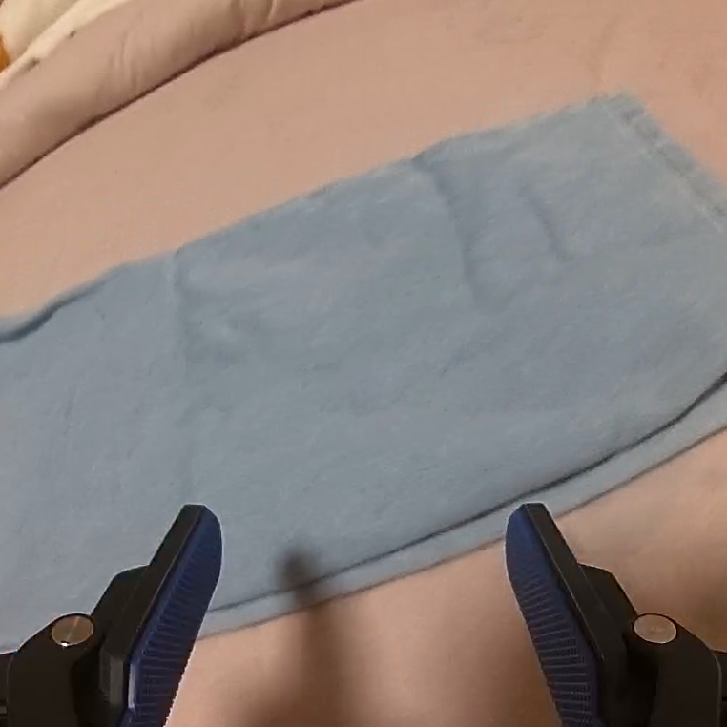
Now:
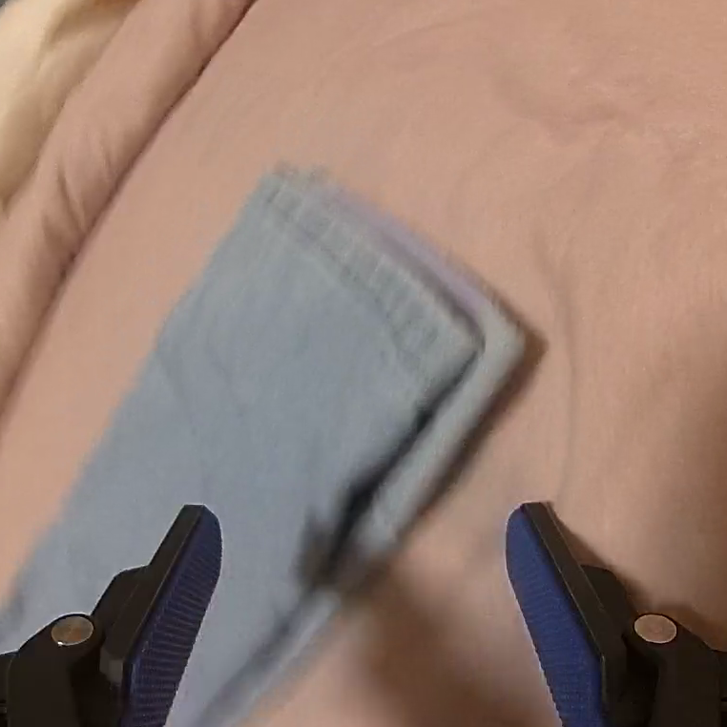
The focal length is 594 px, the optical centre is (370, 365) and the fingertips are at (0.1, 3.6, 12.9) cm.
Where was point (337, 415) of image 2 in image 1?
[721, 303]
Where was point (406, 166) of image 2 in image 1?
out of view
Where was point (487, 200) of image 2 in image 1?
out of view
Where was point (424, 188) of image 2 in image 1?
out of view
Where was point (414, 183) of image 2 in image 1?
out of view
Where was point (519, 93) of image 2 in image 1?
out of view
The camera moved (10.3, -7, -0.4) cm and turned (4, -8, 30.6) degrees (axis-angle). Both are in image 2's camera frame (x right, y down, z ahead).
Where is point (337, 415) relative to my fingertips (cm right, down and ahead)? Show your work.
Match in image 1: (721, 303)
Lens distortion: too large to triangulate
Estimated depth: about 14.4 cm
Right of the camera = (x - centre x) * depth / focal length = (337 - 370) * 14.4 / 594 = -0.8 cm
Down from the camera = (y - centre y) * depth / focal length = (415 - 365) * 14.4 / 594 = 1.2 cm
Offset = (right, down, depth) - fingertips = (-0.8, 1.2, 14.4) - (0.1, 3.6, 12.9) = (-0.9, -2.4, 1.5) cm
Would closing now pinch that exact spot? no
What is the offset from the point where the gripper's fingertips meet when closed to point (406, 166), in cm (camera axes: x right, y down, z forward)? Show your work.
Match in image 1: out of view, so can't triangulate
Estimated depth: about 16.3 cm
Right of the camera: about 1.0 cm
Down from the camera: about -5.7 cm
Offset = (right, down, depth) - fingertips = (1.0, -5.7, 16.3) - (0.1, 3.6, 12.9) = (0.9, -9.3, 3.4) cm
Would closing now pinch that exact spot? no
